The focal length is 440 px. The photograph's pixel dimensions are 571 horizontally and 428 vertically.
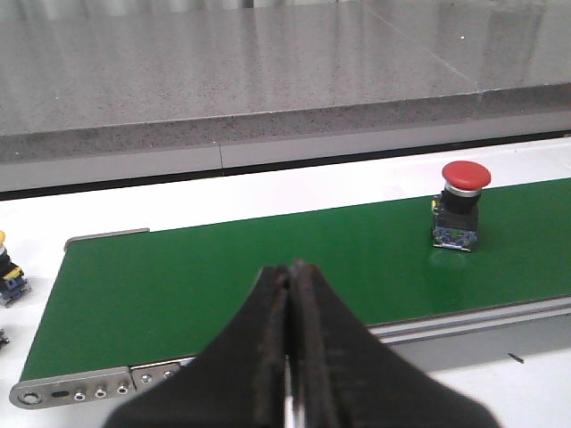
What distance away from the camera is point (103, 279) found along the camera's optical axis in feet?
1.248

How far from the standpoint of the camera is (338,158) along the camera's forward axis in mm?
656

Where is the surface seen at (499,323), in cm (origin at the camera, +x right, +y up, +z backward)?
(16.8, -10.2, -34.8)

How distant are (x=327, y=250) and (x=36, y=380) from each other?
0.244 meters

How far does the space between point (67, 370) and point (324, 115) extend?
42.6cm

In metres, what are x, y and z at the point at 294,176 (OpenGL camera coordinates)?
(0.012, 0.025, -0.629)

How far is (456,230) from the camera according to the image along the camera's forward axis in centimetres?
37.9

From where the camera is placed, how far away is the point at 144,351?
318 mm

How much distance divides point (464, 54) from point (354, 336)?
781mm

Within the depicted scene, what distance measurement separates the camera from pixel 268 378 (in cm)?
6.6

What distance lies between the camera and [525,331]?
1.313 ft

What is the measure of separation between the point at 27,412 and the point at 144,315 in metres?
0.124

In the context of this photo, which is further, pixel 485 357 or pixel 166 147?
pixel 166 147

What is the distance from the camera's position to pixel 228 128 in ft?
1.942

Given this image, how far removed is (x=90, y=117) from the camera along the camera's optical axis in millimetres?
585

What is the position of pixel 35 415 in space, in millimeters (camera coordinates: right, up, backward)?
(-200, -176, -350)

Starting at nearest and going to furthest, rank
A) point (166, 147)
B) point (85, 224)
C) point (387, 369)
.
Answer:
point (387, 369) → point (85, 224) → point (166, 147)

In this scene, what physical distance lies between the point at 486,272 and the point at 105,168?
491 mm

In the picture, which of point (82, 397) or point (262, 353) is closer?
point (262, 353)

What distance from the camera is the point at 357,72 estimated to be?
69.7 cm

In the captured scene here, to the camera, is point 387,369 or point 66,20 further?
point 66,20

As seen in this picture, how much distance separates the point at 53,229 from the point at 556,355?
0.553 meters

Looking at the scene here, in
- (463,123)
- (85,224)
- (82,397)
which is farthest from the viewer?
(463,123)
